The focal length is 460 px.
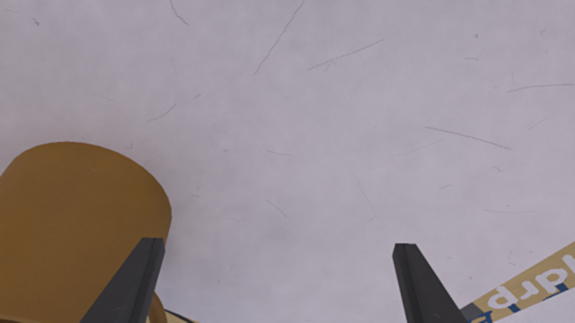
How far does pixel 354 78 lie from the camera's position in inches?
8.18

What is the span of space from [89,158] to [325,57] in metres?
0.12

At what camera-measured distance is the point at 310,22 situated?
191 mm

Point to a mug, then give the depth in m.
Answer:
[72,229], 0.188 m

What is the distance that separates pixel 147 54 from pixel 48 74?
46 millimetres

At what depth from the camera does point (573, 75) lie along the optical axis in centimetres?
20.9

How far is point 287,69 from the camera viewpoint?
0.671ft

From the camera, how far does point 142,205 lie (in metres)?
0.22

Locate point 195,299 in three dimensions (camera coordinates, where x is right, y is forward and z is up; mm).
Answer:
(-62, 309, -93)

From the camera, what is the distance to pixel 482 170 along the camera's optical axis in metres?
0.24

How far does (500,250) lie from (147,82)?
0.23 metres

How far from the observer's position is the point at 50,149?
0.729 ft

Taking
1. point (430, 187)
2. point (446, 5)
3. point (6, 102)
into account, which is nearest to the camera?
point (446, 5)

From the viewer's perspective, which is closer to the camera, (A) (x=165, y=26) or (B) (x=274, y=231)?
(A) (x=165, y=26)

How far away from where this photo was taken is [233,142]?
229 mm

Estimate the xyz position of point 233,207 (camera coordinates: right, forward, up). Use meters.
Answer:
(-0.030, 0.257, -0.026)

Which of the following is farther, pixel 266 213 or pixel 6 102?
pixel 266 213

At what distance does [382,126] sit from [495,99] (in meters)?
0.05
